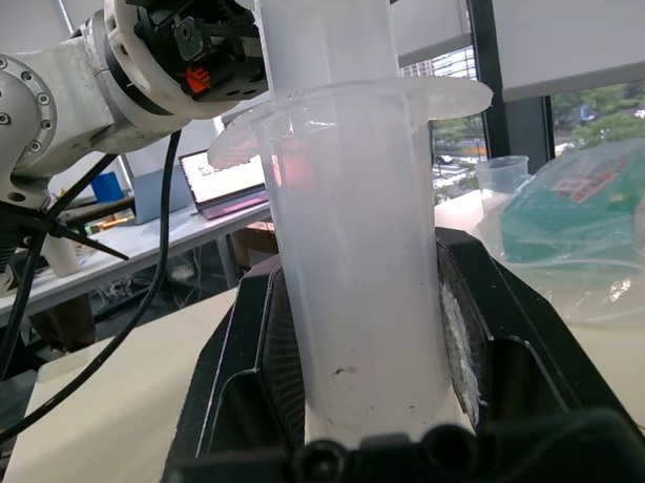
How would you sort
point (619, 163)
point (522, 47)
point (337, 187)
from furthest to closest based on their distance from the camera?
point (522, 47) > point (619, 163) > point (337, 187)

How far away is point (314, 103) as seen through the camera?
0.239 feet

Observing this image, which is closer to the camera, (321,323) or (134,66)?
(321,323)

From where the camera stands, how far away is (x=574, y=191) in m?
0.42

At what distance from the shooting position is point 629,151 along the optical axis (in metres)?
0.43

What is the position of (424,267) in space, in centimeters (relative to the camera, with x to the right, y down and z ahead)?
(2.0, 0.5, 8.0)

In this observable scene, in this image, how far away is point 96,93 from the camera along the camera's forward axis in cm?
19.5

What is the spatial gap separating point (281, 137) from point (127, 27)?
0.442ft

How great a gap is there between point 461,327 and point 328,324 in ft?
0.08

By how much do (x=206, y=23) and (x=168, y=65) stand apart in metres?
0.03

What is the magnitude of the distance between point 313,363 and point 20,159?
19.7 centimetres

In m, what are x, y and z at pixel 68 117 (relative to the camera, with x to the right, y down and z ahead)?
(-0.122, -0.060, 0.196)

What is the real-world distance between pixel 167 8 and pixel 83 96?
0.220 ft

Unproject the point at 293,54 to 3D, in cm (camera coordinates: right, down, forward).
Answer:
(-0.6, -3.6, 7.9)

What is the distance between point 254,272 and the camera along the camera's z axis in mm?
87

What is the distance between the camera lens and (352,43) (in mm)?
76

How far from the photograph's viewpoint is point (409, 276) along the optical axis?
0.08 meters

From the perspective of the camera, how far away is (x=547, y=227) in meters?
0.41

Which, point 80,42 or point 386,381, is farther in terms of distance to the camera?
point 80,42

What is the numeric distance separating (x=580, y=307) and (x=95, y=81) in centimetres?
38.4

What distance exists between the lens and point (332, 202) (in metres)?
0.07

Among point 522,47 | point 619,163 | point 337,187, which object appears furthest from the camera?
point 522,47

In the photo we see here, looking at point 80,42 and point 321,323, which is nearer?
point 321,323
